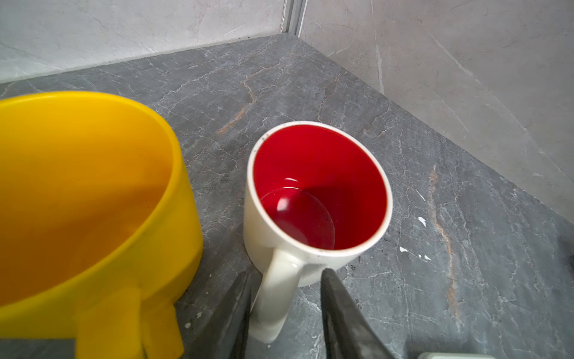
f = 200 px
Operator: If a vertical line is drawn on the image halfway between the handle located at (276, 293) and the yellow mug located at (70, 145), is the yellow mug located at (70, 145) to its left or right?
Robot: left
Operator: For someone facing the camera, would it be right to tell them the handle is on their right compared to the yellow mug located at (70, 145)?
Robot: no
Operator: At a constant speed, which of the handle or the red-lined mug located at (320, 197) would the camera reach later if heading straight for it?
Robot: the red-lined mug
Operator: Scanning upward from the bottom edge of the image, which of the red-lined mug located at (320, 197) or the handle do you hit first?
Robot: the handle
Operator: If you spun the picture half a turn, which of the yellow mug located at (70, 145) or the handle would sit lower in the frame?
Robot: the yellow mug
